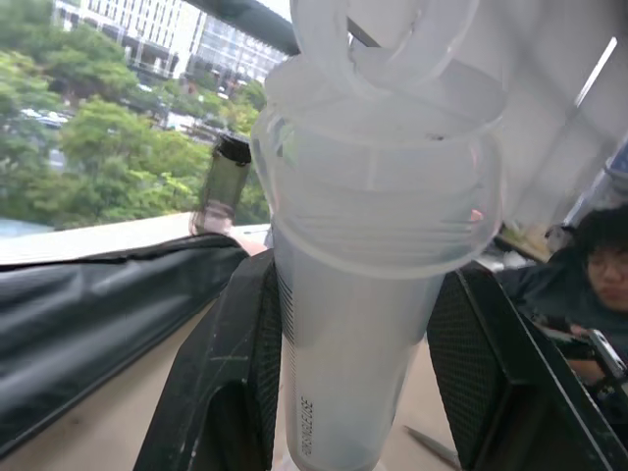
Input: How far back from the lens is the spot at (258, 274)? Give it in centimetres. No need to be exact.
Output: 8 centimetres
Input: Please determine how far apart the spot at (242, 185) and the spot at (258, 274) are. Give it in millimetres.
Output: 567 millimetres
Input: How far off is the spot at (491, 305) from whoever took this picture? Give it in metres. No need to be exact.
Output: 0.07 metres
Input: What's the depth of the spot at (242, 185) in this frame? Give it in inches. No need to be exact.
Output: 25 inches
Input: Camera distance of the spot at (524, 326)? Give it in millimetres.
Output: 66 millimetres
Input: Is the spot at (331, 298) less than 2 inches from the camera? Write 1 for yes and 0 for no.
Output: 0
